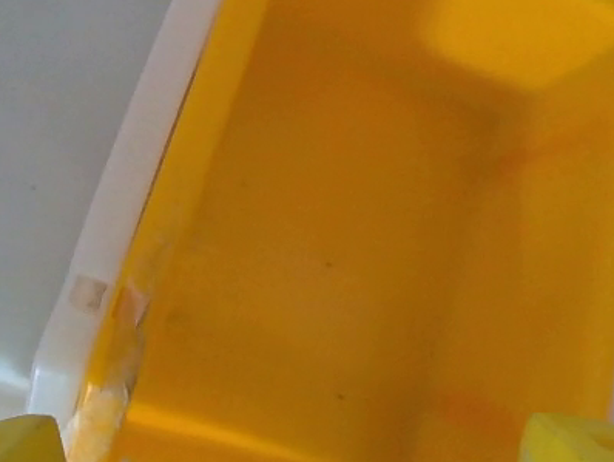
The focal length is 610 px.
Query: What's the z-distance of the orange bin at pixel column 418, row 232 from the camera? [inches]
Result: 8.8 inches.
Query: Checking: how far is the spot at pixel column 298, row 439 from my camera right now? [inches]
Result: 8.1 inches.
Query: What's the depth to the spot at pixel column 341, row 300? [inches]
Result: 8.4 inches.
Query: The spot at pixel column 287, row 79 is how far from the camera? [inches]
Result: 8.7 inches.
Query: Give an estimate of the distance between the spot at pixel column 287, row 79 and the orange bin at pixel column 418, row 232. [inches]
Result: 2.9 inches.
